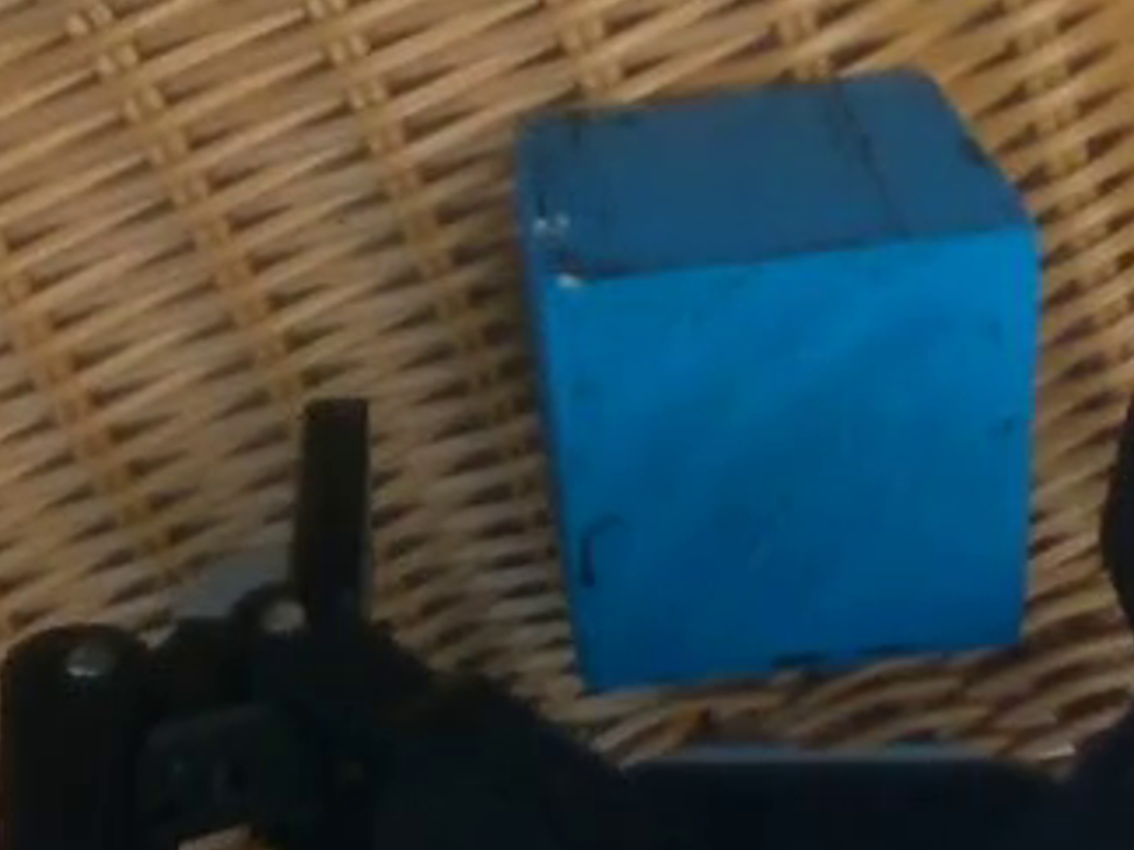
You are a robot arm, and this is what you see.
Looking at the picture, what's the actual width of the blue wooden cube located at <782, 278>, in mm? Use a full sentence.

The blue wooden cube located at <782, 278> has a width of 50 millimetres.

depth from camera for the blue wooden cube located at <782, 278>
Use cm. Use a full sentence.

The distance between the lens and the blue wooden cube located at <782, 278> is 21.4 centimetres.

